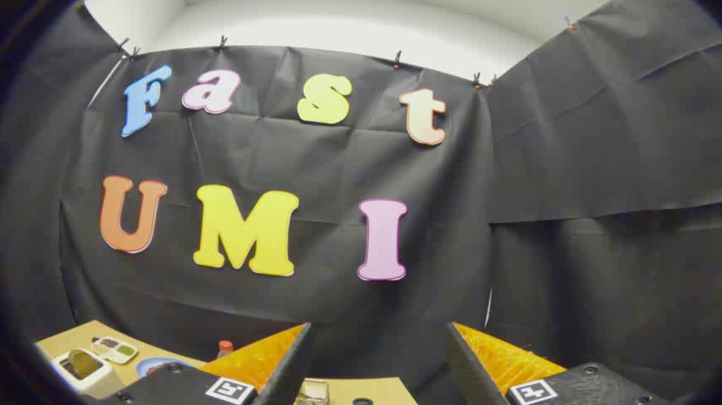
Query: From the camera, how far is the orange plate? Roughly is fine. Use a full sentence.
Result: I can't spot any orange plate.
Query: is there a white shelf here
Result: No.
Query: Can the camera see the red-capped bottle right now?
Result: Yes.
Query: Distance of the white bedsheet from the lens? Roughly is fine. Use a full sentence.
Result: I can't find the white bedsheet in this picture.
